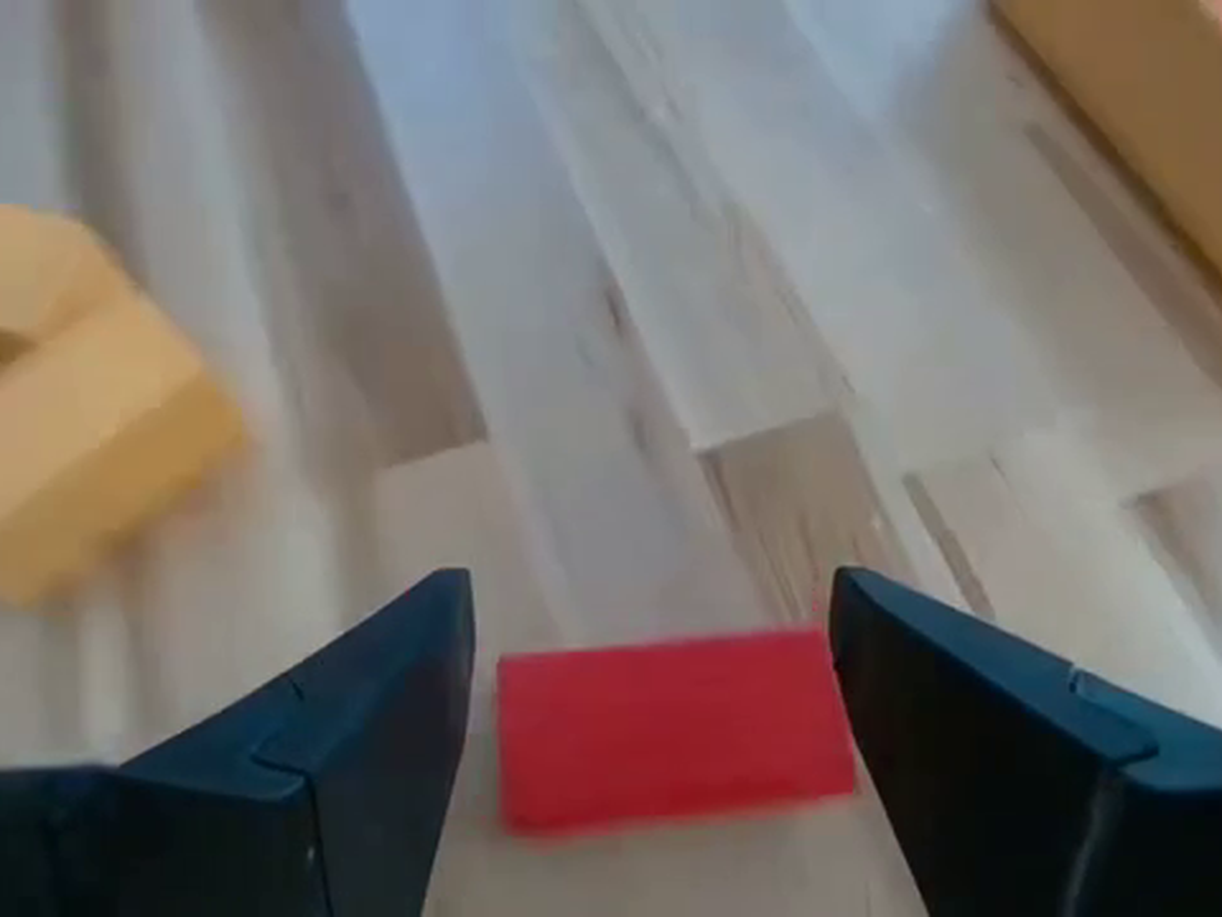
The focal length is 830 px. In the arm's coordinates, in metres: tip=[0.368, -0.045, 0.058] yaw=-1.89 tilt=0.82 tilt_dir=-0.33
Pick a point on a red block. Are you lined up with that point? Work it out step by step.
Red block: pixel (696, 727)
Where the gripper would land, going straight down: (641, 678)
Error right in the picture ≈ 0.010 m
Error up in the picture ≈ -0.008 m
Picture right, in the arm's axes = (cos(yaw), sin(yaw)) = (cos(-1.89), sin(-1.89)) = (-0.314, -0.949)
Picture up, in the arm's axes = (-sin(yaw), cos(yaw)) = (0.949, -0.314)
Move = error right × picture right + error up × picture up = 0.010 × (-0.314, -0.949) + (-0.008) × (0.949, -0.314) = (-0.011, -0.007) m
Target = tip + move = (0.368, -0.045) + (-0.011, -0.007) = (0.357, -0.052) m
Length of the move = √((-0.011)² + (-0.007)²) = 0.013 m
Lined up (within 0.02 m)? 0.013 < 0.02, so yes
